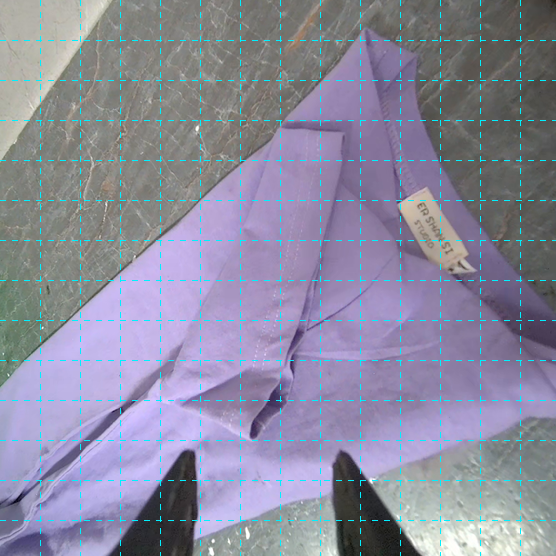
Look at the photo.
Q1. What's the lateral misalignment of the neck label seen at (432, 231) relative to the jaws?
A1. Right by 8.8 centimeters.

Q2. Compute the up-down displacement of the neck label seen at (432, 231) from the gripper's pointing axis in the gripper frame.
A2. Up by 3.7 centimeters.

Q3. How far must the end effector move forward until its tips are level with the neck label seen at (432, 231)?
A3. Approx. 9.5 centimeters.

